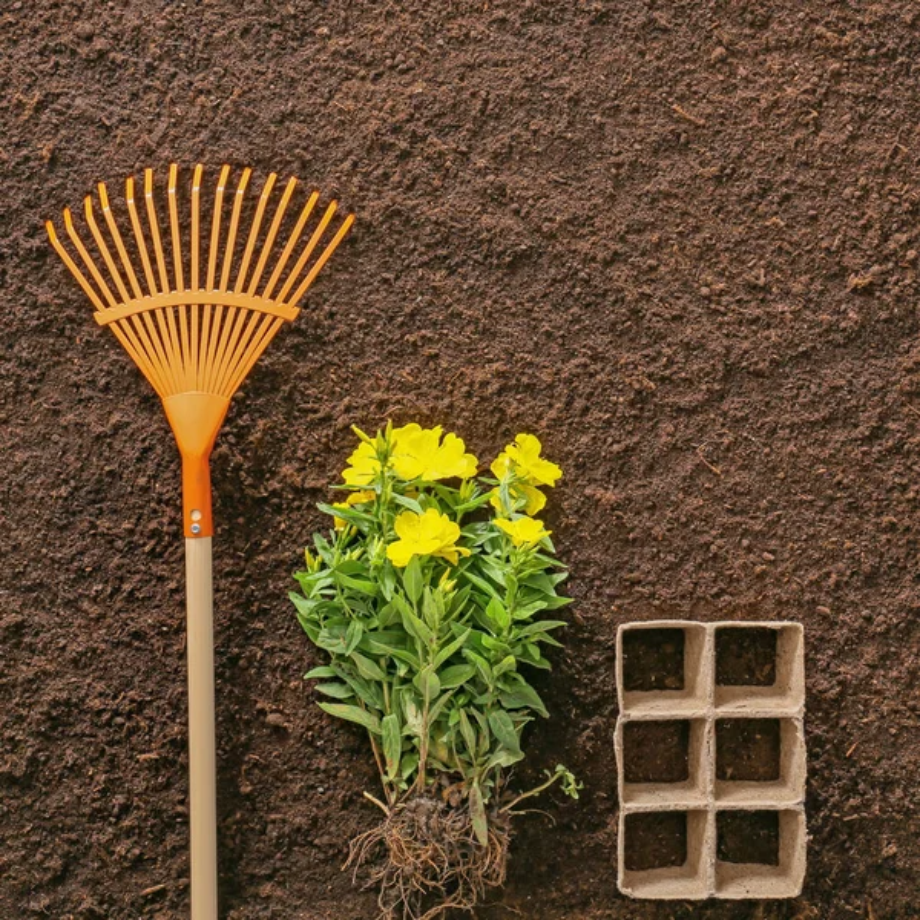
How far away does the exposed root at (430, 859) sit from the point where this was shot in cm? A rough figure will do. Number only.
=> 90
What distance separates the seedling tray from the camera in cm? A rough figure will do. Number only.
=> 91
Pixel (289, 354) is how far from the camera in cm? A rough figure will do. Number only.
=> 95
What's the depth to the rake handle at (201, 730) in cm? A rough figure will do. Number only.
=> 90
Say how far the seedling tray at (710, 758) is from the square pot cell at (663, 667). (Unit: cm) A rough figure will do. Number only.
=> 6
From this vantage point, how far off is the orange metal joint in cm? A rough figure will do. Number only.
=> 91
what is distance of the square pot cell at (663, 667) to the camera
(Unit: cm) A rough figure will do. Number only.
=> 95
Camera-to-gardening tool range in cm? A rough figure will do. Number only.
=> 91
